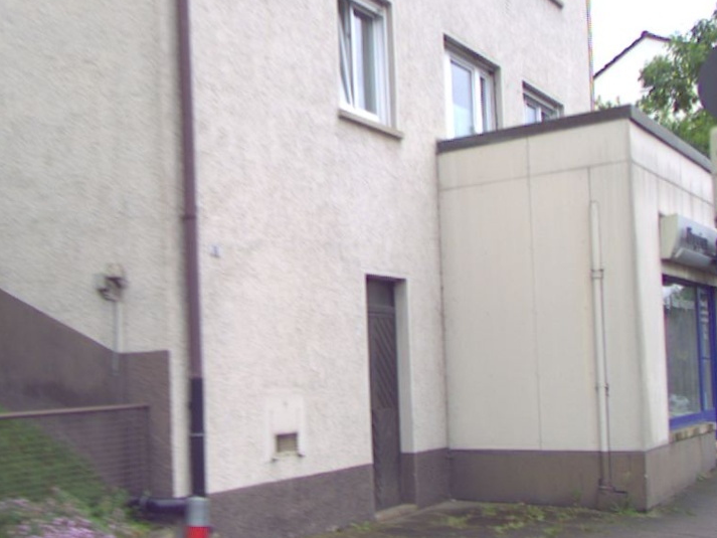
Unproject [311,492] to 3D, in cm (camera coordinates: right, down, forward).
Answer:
(-41, 187, 865)

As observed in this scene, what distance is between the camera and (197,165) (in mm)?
7666

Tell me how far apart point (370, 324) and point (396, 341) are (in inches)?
22.5

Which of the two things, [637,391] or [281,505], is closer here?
[281,505]

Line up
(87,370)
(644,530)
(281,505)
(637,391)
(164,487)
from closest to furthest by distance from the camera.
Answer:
(164,487) → (87,370) → (281,505) → (644,530) → (637,391)

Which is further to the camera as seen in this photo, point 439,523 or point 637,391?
point 637,391

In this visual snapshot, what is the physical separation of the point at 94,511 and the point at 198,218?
228cm

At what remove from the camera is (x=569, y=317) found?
10892 millimetres

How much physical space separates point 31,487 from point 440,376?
5.60 metres

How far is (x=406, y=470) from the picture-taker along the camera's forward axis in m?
10.6

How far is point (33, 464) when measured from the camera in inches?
267

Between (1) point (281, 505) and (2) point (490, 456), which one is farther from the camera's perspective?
(2) point (490, 456)

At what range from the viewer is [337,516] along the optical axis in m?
9.01

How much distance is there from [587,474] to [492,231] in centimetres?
266

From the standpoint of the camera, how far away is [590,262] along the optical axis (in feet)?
35.5

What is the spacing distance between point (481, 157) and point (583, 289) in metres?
1.78

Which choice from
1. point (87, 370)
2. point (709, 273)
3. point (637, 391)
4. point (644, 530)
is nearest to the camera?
point (87, 370)

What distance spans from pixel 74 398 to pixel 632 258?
5.85 m

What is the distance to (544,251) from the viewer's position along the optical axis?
36.3 ft

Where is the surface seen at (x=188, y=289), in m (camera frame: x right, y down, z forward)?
(-1.27, 0.14, 7.38)

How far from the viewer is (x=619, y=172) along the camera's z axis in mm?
10744

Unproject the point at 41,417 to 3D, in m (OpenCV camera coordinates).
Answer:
(-2.53, 1.14, 7.69)

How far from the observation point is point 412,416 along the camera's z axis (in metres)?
10.7
